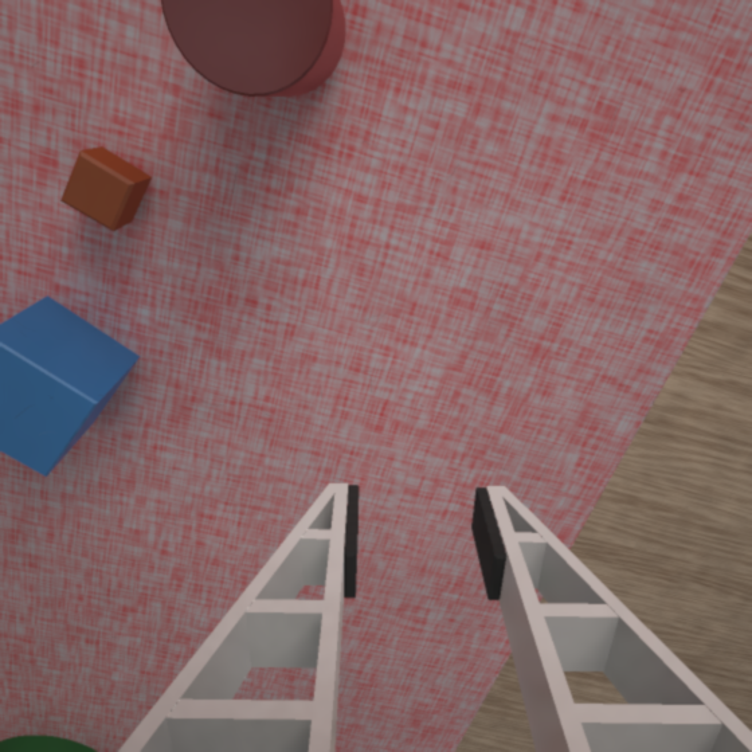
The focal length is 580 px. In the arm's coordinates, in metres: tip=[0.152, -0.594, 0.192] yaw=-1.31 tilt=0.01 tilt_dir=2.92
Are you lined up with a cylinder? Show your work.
Cylinder: at (259, 42)
Where the gripper would land: (396, 300)
Error right in the image ≈ -0.037 m
Error up in the image ≈ 0.083 m
Image right, in the arm's axes = (cos(yaw), sin(yaw)) = (cos(-1.31), sin(-1.31)) = (0.258, -0.966)
Image up, in the arm's axes = (-sin(yaw), cos(yaw)) = (0.966, 0.258)
Move = error right × image right + error up × image up = -0.037 × (0.258, -0.966) + 0.083 × (0.966, 0.258) = (0.071, 0.057) m
Target = tip + move = (0.152, -0.594) + (0.071, 0.057) = (0.223, -0.537) m
Length of the move = √(0.071² + 0.057²) = 0.091 m
Lined up (within 0.02 m)? 0.091 ≥ 0.02, so no
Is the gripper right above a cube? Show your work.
Cube: at (105, 187)
Where the gripper would land: (396, 300)
Error right in the image ≈ -0.098 m
Error up in the image ≈ 0.043 m
Image right, in the arm's axes = (cos(yaw), sin(yaw)) = (cos(-1.31), sin(-1.31)) = (0.258, -0.966)
Image up, in the arm's axes = (-sin(yaw), cos(yaw)) = (0.966, 0.258)
Move = error right × image right + error up × image up = -0.098 × (0.258, -0.966) + 0.043 × (0.966, 0.258) = (0.016, 0.106) m
Target = tip + move = (0.152, -0.594) + (0.016, 0.106) = (0.168, -0.488) m
Length of the move = √(0.016² + 0.106²) = 0.107 m
Lined up (within 0.02 m)? 0.107 ≥ 0.02, so no
